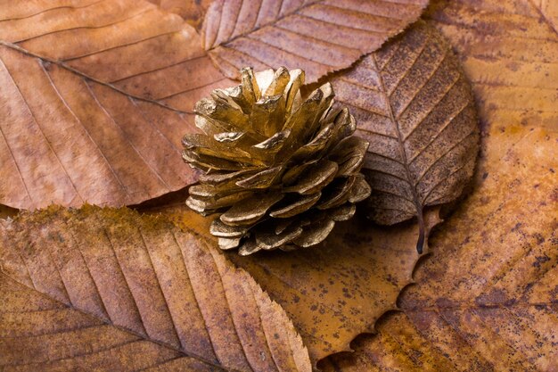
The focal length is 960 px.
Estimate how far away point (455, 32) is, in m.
0.24
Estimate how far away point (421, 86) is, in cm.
22.5
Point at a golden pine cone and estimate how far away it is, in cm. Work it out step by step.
Position in the image: (274, 162)
Endpoints: (242, 70), (315, 243)
Apparent size = √((315 − 242)² + (243 − 70)²) = 188 px
Real size ≈ 4.1 cm
Distance from the camera = focal length × real size / apparent size = 960 × 4.1 / 188 = 20.9 cm
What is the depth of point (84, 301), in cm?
20.5
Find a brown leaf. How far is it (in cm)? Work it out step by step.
Position in the image: (331, 278)
Endpoints: (165, 211), (411, 281)
Apparent size = √((411 − 165)² + (281 − 211)²) = 256 px
Real size ≈ 5.8 cm
Distance from the camera = focal length × real size / apparent size = 960 × 5.8 / 256 = 21.8 cm
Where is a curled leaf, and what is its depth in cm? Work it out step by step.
Position in the image: (412, 125)
Endpoints: (408, 30), (419, 250)
Apparent size = √((419 − 408)² + (250 − 30)²) = 220 px
Real size ≈ 5.1 cm
Distance from the camera = focal length × real size / apparent size = 960 × 5.1 / 220 = 22.3 cm
